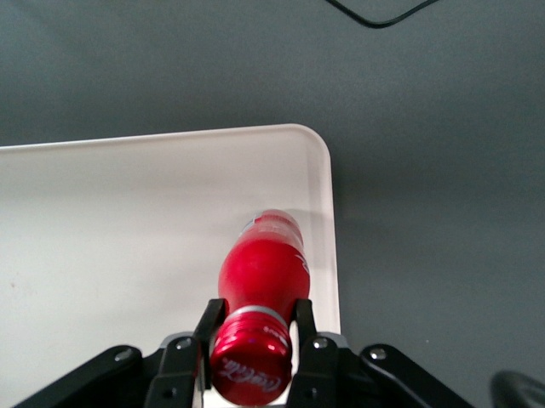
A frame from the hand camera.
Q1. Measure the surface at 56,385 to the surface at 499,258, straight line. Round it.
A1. 13 in

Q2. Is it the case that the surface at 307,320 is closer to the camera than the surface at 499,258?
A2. yes

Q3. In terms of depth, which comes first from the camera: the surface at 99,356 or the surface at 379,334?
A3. the surface at 99,356

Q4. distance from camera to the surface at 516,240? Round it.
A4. 12 in

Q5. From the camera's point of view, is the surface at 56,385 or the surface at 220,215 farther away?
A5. the surface at 220,215

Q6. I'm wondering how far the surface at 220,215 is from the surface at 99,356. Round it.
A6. 8 in

